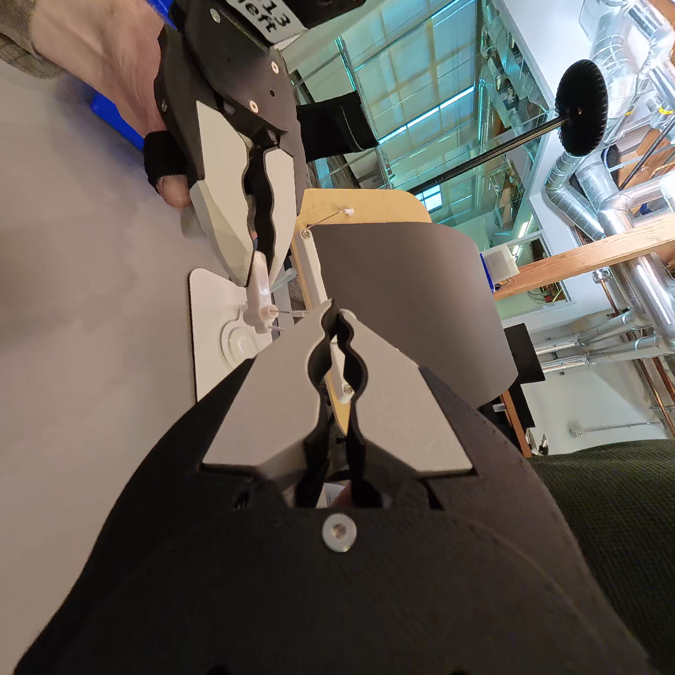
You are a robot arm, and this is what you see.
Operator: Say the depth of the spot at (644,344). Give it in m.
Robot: 2.405
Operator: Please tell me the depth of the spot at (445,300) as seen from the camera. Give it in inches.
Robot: 17.0
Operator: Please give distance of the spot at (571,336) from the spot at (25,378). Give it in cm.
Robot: 464.4
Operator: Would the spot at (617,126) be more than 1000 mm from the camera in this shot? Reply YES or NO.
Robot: YES.
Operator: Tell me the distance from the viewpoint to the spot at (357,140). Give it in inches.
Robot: 49.9
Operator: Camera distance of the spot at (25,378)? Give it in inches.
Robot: 8.5
